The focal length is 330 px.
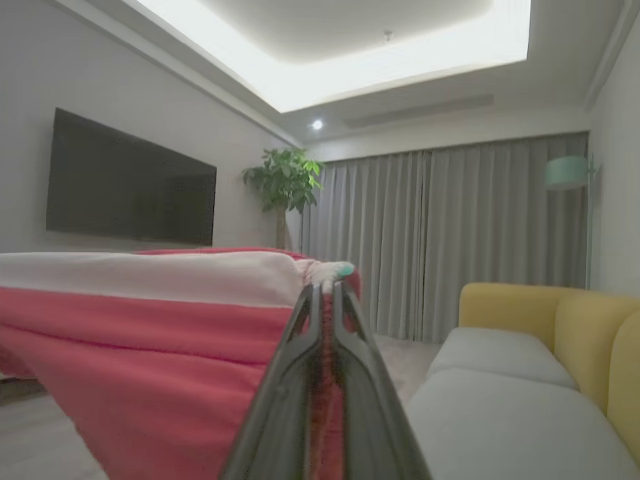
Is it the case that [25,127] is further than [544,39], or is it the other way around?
[544,39]

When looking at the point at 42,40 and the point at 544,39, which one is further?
the point at 544,39

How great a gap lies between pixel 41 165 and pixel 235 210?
1573 mm

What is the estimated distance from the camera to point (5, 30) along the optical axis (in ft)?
5.786

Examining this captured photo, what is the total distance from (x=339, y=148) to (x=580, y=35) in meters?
2.407

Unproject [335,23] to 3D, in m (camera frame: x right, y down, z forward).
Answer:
(0.111, -1.522, 2.415)

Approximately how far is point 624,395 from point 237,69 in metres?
3.247

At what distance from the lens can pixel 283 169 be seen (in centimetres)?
330.6

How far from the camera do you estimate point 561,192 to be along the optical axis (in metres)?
2.980

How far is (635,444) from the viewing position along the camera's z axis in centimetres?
76.3

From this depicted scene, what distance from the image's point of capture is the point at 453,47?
2.517 metres

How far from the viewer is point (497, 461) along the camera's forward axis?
593 mm

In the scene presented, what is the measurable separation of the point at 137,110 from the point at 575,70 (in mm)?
3350

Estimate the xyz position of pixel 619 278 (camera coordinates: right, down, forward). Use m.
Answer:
(1.876, 0.237, 1.972)

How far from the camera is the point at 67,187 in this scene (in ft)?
6.430

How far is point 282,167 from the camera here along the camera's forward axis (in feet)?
10.879

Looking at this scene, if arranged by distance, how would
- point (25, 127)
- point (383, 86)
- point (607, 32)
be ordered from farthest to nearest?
point (383, 86) > point (607, 32) > point (25, 127)

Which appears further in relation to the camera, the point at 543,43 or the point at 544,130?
the point at 544,130

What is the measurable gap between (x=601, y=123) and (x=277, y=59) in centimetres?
264.3

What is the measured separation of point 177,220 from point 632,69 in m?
3.202

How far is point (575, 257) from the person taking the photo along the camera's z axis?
2.851 metres

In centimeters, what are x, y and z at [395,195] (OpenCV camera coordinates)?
(84.6, -49.9, 371.8)

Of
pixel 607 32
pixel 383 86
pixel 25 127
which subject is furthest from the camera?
pixel 383 86
